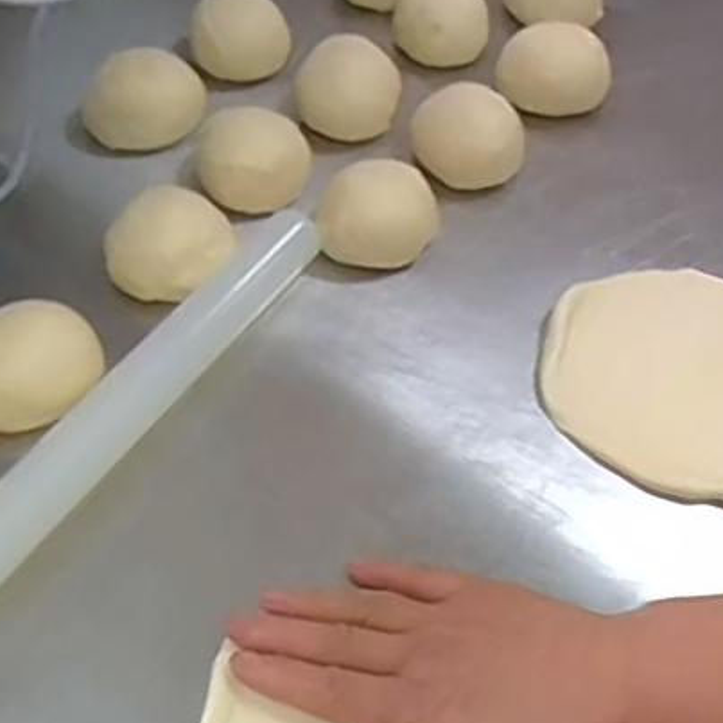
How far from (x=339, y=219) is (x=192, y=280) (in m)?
0.084

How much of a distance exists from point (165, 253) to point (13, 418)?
0.108m

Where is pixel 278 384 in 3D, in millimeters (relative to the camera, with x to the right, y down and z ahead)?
(-41, 12, 500)

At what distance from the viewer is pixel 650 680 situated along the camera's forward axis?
1.127 feet

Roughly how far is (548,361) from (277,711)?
211mm

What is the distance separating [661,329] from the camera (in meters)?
0.504

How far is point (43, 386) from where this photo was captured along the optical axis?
1.572ft

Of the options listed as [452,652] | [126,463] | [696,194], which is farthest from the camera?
[696,194]

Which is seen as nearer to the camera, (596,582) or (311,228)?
(596,582)

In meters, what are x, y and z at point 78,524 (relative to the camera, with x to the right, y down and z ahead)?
(-0.129, 0.074, 0.463)

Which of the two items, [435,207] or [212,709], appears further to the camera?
[435,207]

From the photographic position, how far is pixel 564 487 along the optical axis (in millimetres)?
460

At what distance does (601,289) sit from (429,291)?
9.0cm

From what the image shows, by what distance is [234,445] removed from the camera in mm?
486

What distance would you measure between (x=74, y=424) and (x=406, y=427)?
0.519 ft

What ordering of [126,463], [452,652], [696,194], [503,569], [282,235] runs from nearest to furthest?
[452,652], [503,569], [126,463], [282,235], [696,194]

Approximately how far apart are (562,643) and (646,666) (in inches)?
1.37

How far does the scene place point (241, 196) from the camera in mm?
552

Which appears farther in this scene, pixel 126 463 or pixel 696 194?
pixel 696 194

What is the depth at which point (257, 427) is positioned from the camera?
1.610 ft

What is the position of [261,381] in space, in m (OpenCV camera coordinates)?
(-0.050, 0.010, 0.501)

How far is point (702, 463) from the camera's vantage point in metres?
0.464

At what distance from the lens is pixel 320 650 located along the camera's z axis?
0.398 metres
